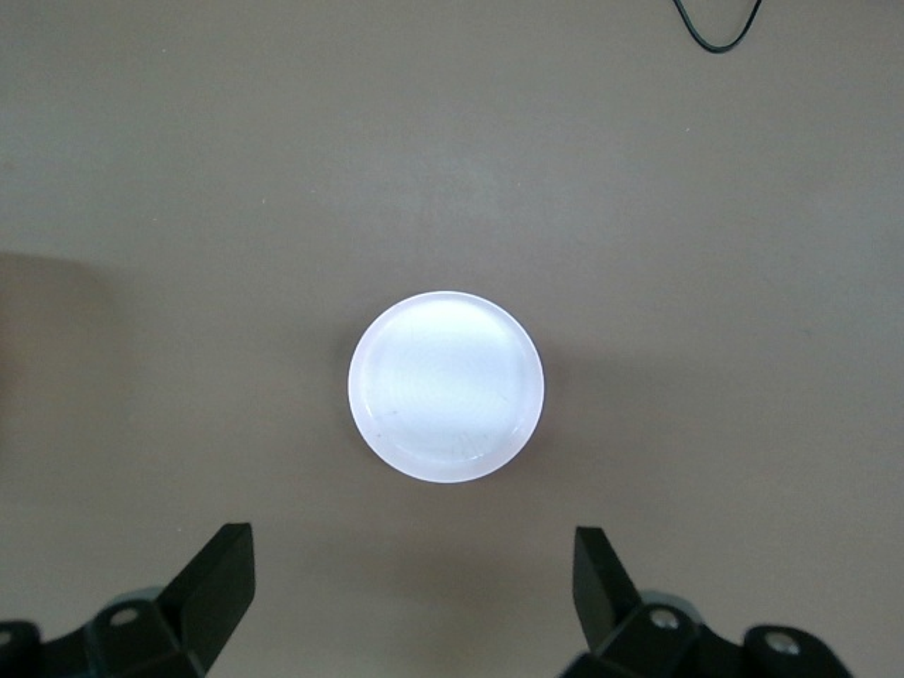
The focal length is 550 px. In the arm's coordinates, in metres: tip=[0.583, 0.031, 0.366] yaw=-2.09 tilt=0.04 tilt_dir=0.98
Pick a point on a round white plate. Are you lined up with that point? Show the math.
Round white plate: pixel (447, 370)
Where the gripper would land: (457, 360)
Gap right in the picture ≈ -0.011 m
Gap up in the picture ≈ -0.010 m
Picture right, in the arm's axes = (cos(yaw), sin(yaw)) = (cos(-2.09), sin(-2.09)) = (-0.496, -0.868)
Picture up, in the arm's axes = (-sin(yaw), cos(yaw)) = (0.868, -0.496)
Move = gap right × picture right + gap up × picture up = -0.011 × (-0.496, -0.868) + (-0.010) × (0.868, -0.496) = (-0.003, 0.015) m
New position = tip + move = (0.583, 0.031) + (-0.003, 0.015) = (0.580, 0.046) m
Length of the move = √((-0.003)² + 0.015²) = 0.015 m
Lined up (within 0.02 m)? 0.015 < 0.02, so yes
